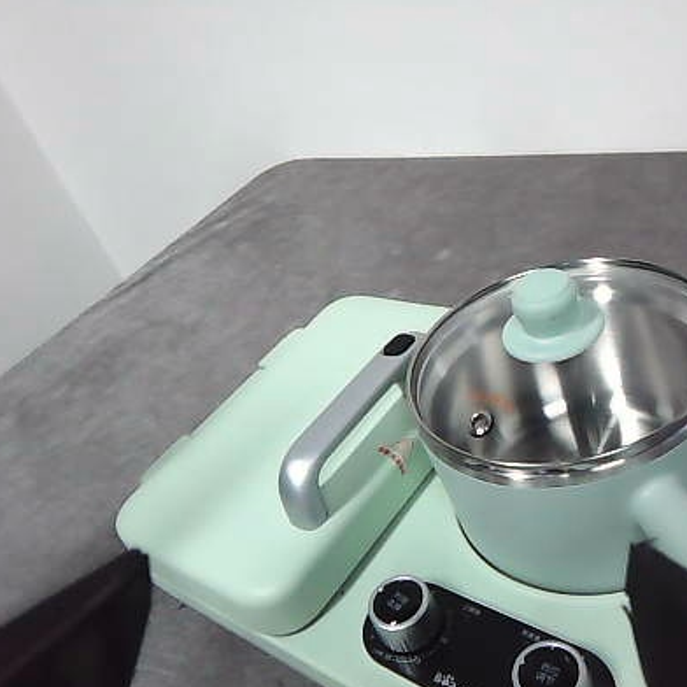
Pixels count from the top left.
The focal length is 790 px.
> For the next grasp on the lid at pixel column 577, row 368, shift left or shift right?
right
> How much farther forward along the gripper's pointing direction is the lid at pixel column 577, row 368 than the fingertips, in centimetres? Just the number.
24
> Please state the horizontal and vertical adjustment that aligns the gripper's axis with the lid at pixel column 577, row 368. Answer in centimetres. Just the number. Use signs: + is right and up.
(9, -5)
